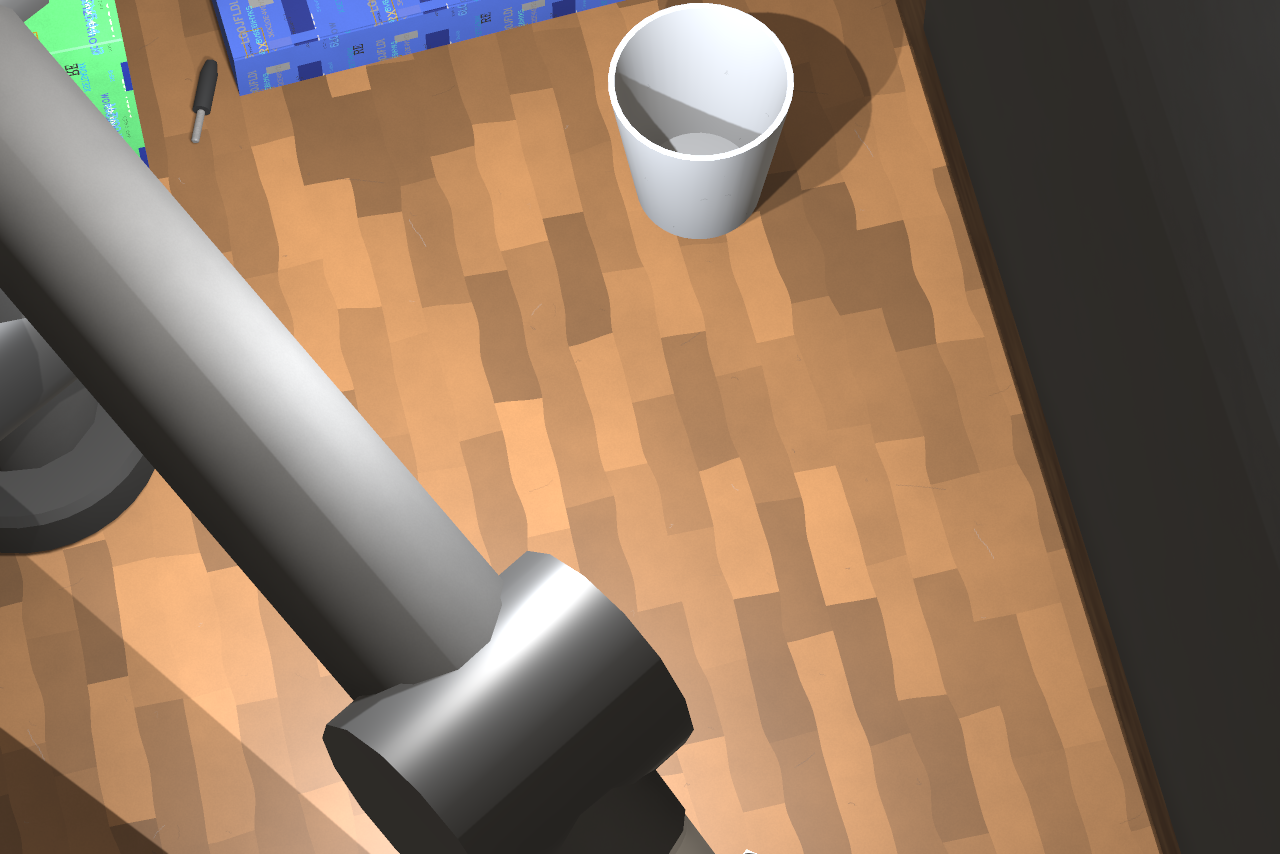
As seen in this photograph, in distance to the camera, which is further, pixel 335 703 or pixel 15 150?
pixel 335 703

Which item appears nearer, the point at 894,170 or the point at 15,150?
the point at 15,150

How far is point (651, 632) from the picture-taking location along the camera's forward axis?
1923 millimetres

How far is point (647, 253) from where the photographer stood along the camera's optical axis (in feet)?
6.61

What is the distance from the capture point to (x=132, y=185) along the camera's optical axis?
1.64 meters

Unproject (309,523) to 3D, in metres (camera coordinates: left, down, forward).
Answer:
(0.129, 0.038, 1.615)

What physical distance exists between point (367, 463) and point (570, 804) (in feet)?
0.51

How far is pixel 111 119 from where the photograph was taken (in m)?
1.89

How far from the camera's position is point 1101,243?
2522 mm

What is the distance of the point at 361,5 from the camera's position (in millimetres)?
2041

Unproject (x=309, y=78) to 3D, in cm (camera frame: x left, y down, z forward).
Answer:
(16.5, -17.4, 206.1)

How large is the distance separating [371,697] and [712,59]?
19.25 inches

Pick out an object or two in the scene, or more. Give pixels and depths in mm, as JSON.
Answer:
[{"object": "plug", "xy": [204, 96], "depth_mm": 2046}]

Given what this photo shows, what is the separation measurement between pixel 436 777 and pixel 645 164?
1.501 feet

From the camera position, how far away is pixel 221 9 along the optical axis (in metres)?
2.04

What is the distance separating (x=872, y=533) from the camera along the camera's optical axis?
6.385 feet

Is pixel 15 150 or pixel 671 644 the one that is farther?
pixel 671 644

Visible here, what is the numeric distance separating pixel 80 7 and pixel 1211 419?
77.8 cm
